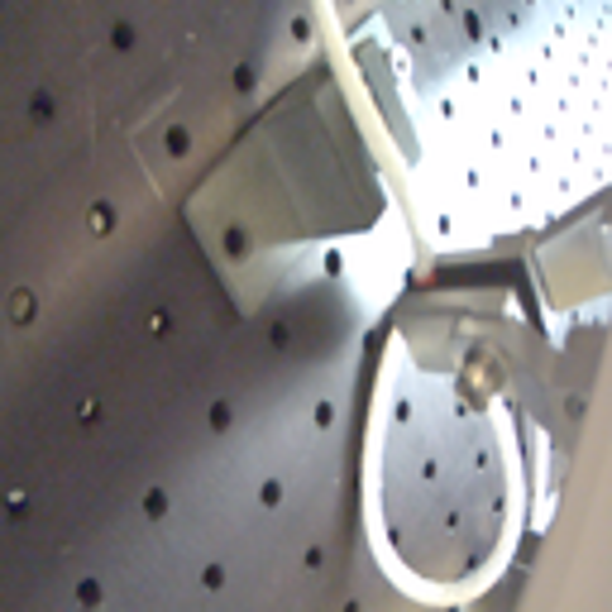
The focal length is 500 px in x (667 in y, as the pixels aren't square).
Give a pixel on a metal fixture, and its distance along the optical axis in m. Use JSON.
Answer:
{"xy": [284, 179], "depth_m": 0.133}

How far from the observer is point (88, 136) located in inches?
4.23

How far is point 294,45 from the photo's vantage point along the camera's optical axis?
0.14 metres

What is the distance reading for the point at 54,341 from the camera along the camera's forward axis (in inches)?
4.12

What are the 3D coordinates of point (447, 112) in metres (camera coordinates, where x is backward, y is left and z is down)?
(-0.186, -0.053, -0.058)

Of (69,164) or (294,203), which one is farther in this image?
(294,203)

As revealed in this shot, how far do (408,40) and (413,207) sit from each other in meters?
0.07

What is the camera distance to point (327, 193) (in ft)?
0.41

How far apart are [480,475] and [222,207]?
141 mm

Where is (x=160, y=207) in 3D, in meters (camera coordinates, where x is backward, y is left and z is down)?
(-0.119, 0.037, -0.019)

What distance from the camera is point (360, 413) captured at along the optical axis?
6.28 inches

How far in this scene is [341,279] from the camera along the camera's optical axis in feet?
0.50

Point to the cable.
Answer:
(365, 98)

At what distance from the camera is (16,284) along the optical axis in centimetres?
9.9

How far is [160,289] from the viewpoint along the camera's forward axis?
4.72 inches

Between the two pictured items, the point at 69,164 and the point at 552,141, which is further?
the point at 552,141

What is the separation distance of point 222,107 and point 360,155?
3.8cm

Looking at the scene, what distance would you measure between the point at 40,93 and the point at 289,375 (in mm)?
87

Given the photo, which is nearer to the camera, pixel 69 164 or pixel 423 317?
pixel 69 164
